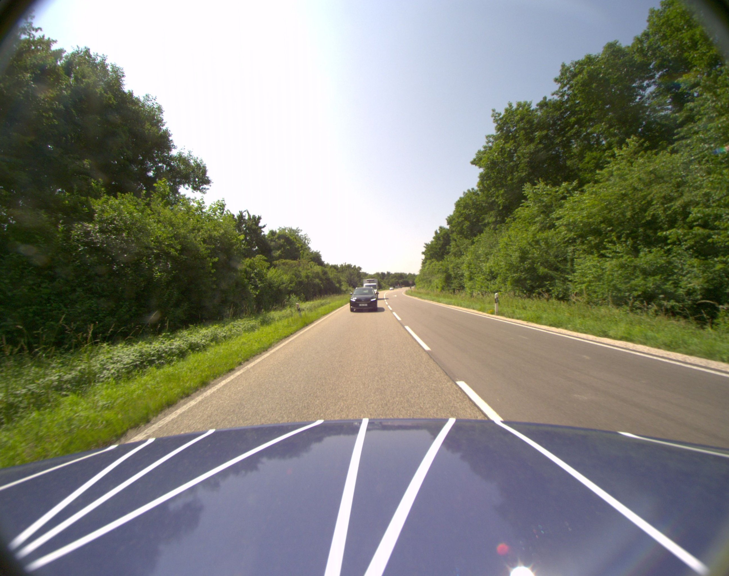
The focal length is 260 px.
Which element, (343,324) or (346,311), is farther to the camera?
(346,311)

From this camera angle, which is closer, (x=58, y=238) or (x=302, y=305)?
(x=58, y=238)

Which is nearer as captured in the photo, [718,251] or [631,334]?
[631,334]

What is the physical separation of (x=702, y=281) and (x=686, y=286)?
0.55 metres

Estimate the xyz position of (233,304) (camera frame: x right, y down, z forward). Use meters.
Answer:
(-7.74, 0.80, 14.90)

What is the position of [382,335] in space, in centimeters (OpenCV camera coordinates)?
(61, 158, 916)

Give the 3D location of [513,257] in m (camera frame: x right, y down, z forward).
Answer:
(10.40, -2.34, 18.03)

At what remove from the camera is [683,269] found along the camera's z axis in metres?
8.84

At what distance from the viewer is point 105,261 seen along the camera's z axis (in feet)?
27.2

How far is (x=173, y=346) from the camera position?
6798 mm

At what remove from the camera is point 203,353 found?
739 cm

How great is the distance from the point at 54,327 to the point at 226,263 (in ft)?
23.7

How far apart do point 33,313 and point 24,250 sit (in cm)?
202

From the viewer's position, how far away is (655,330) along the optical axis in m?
7.10

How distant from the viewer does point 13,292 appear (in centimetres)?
606

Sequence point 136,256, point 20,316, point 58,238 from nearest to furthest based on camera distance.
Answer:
point 20,316, point 58,238, point 136,256

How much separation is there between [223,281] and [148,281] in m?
4.78

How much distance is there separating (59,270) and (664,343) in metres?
15.0

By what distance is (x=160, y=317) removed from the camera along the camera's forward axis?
9546 mm

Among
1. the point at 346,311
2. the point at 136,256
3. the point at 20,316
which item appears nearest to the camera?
the point at 20,316

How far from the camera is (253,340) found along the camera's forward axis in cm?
863

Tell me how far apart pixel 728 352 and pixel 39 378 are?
12.6m

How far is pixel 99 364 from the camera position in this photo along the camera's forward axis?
206 inches
